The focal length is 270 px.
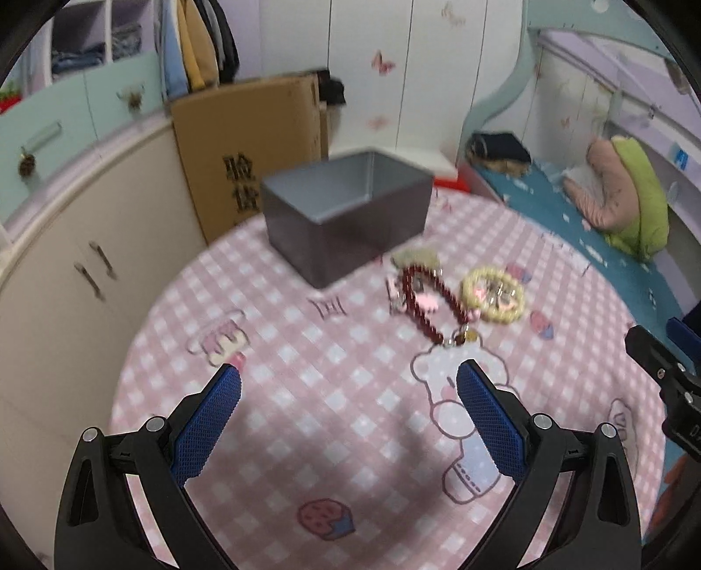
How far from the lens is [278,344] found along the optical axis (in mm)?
193

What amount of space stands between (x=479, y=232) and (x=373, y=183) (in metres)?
0.144

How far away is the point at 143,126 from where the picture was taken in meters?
0.594

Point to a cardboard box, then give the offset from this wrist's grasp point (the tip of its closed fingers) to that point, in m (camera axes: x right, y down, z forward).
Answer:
[250, 144], offset (-0.294, -0.488, 0.580)

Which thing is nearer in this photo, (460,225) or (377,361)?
(377,361)

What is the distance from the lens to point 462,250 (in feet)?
0.883

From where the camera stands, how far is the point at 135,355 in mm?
176

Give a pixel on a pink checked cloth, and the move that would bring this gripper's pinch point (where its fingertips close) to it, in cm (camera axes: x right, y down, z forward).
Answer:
(307, 394), offset (-2.5, 3.3, 3.8)

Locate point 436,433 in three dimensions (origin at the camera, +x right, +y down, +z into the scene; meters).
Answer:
(0.058, 0.091, 0.150)

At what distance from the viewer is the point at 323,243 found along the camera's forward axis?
193 mm

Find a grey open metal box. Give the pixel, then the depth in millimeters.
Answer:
(346,215), 191 millimeters

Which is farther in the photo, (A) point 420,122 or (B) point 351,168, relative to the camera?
(A) point 420,122

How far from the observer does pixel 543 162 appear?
127.1 cm

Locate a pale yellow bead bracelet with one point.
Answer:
[493, 296]

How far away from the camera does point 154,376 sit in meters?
0.166

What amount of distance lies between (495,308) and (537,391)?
0.083 m

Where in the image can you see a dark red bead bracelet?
(432,307)

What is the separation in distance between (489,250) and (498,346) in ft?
0.417

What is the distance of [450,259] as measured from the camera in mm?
260

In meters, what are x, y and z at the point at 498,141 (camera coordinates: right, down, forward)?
(0.798, -0.786, 1.094)

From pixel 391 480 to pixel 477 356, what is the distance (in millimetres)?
112

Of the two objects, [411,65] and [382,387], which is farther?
[411,65]
